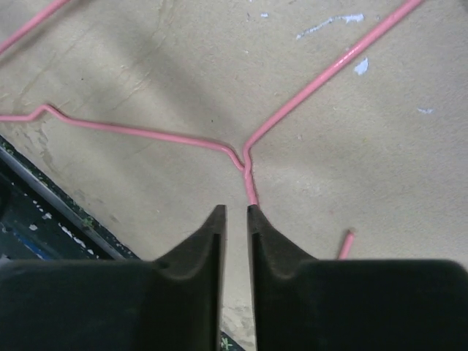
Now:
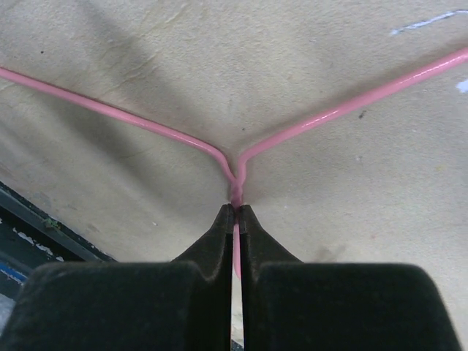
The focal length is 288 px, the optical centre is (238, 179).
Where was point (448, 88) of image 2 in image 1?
[349, 72]
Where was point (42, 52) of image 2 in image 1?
[82, 79]
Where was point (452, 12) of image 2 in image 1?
[332, 19]
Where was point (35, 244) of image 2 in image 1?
[73, 237]
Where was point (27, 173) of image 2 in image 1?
[70, 173]
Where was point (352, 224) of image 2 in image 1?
[311, 199]
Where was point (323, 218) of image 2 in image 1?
[286, 195]
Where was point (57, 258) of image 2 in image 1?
[88, 251]
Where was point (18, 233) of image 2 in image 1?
[62, 227]
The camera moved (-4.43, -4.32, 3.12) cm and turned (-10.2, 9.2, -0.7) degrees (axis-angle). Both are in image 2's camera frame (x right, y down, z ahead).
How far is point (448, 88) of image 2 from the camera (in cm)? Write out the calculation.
Match in image 1: (349, 72)
Lens distortion: small
Without the rotation = (349, 72) rotated by (10.2, -9.2, 0.7) degrees = (307, 17)
Disparity in x = 307 − 448 = -141 px
Pixels from centre = 307 − 238 = 69 px
Depth = (focal length × move right − pixels from centre × move ahead) ÷ disparity = (288 × (-4.43) − 69 × 3.12) ÷ (-141) = (-1275.84 − 215.28) ÷ (-141) = -1491.12 ÷ (-141) = 10.6 cm
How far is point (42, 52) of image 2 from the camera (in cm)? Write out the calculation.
Match in image 1: (82, 79)
Lens distortion: small
Without the rotation = (82, 79) rotated by (10.2, -9.2, 0.7) degrees = (-1, -2)
Disparity in y = -2 − 52 = -54 px
Pixels from centre = -2 − 179 = -181 px
Depth = (focal length × move down − pixels from centre × move ahead) ÷ disparity = (288 × (-4.32) − (-181) × 3.12) ÷ (-54) = (-1244.16 − (-564.72)) ÷ (-54) = -679.44 ÷ (-54) = 12.6 cm
